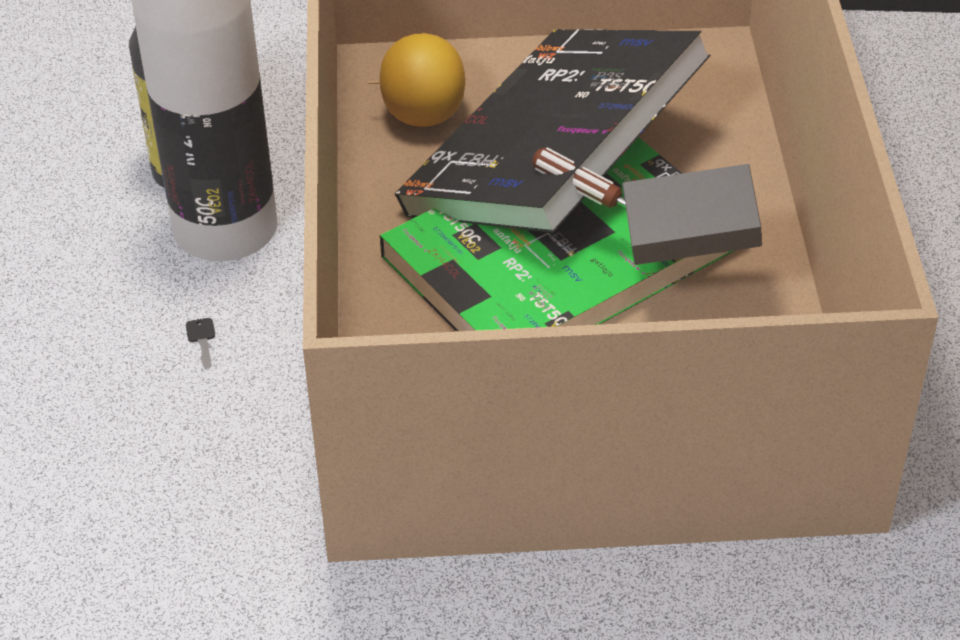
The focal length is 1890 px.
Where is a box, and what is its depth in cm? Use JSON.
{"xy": [692, 214], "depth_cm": 144.0}
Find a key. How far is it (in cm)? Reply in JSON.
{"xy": [201, 337], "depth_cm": 148.7}
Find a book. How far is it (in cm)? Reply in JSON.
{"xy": [560, 113], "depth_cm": 156.2}
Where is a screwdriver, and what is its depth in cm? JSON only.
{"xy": [581, 179], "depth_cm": 148.1}
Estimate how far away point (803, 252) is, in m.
1.545
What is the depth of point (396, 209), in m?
1.588
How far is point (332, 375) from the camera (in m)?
1.197
